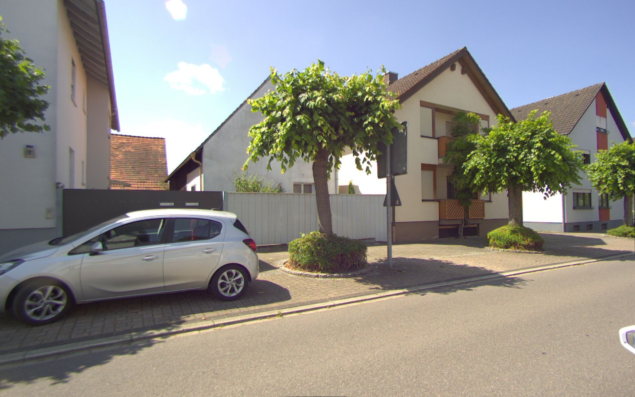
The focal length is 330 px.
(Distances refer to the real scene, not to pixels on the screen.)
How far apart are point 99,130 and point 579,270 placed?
1775 centimetres

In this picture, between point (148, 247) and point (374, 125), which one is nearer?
point (148, 247)

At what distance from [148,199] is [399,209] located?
9.61 meters

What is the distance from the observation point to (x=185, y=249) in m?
5.16

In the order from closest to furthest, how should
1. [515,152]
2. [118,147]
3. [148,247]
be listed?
[148,247] → [515,152] → [118,147]

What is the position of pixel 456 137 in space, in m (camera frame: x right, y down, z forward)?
(6.04, -2.70, 14.35)

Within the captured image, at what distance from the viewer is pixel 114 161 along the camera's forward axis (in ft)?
88.9

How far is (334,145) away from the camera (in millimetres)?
7720

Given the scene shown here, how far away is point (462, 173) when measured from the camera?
47.6 feet

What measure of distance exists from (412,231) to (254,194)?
291 inches

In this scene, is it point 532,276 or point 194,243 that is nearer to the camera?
point 194,243

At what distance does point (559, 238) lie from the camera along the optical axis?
579 inches

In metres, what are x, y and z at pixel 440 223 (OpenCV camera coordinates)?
(5.71, 1.01, 15.50)

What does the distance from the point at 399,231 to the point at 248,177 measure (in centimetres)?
673

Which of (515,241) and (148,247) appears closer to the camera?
(148,247)

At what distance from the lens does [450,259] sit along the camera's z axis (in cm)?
945

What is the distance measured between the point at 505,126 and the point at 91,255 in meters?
13.0

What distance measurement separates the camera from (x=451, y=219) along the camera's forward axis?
15.4m

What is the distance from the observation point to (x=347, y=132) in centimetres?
783

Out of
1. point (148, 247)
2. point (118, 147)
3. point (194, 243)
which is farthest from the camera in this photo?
point (118, 147)

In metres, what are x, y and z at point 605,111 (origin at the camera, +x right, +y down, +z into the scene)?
(22.18, -6.67, 25.29)

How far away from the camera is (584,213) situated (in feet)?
75.6

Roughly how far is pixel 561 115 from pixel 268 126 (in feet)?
75.4
